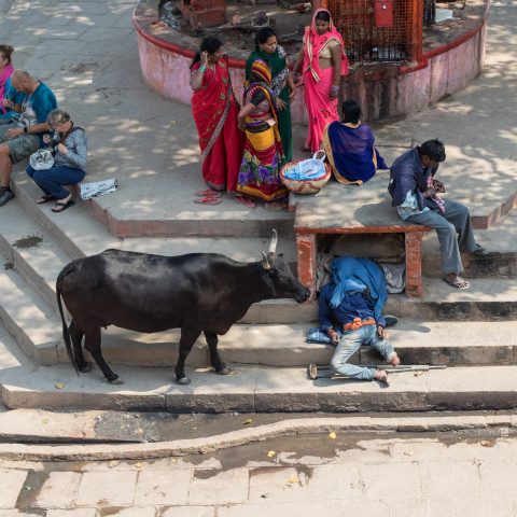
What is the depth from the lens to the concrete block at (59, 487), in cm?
1579.2
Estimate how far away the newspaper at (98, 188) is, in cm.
2017.9
